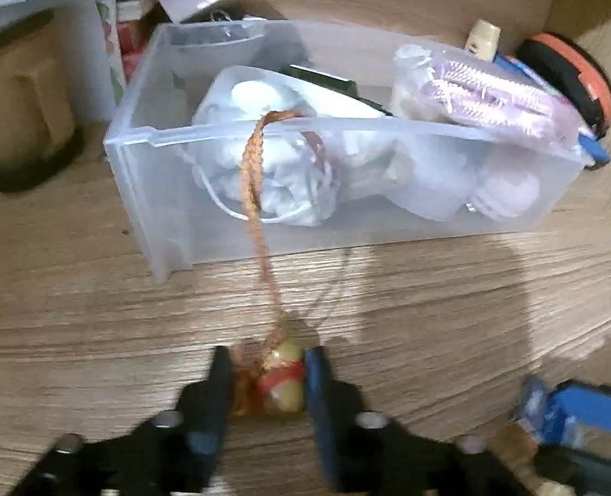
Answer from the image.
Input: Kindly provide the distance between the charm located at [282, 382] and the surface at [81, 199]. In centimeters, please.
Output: 16.4 centimeters or so.
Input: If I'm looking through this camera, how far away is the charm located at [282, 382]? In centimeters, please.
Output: I'd estimate 10.7 centimeters.
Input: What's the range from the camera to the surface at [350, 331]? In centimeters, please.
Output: 13.9 centimeters from the camera.
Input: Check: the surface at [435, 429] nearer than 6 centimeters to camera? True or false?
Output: False
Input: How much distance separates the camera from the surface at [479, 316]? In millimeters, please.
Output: It's 153 millimeters away.
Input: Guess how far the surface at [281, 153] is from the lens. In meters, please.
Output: 0.108 meters or so.
